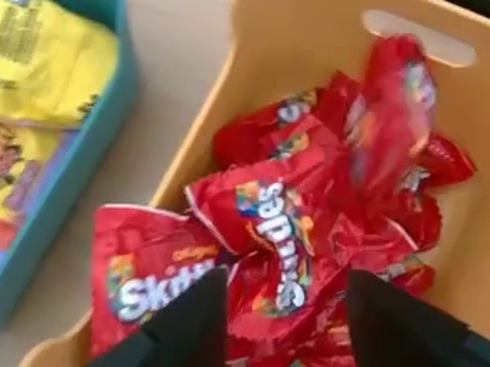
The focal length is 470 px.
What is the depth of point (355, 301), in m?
0.10
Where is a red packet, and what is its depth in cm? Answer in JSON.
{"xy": [154, 248], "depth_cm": 17.9}
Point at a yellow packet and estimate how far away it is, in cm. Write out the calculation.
Location: (33, 61)
Opposite edges: (0, 117), (60, 5)
Apparent size = √((60 - 0)² + (117 - 5)²) = 127 px
Physical size ≈ 5.9 cm
Distance = focal length × physical size / apparent size = 470 × 5.9 / 127 = 21.8 cm
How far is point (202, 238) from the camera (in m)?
0.19
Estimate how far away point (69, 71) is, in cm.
21.7
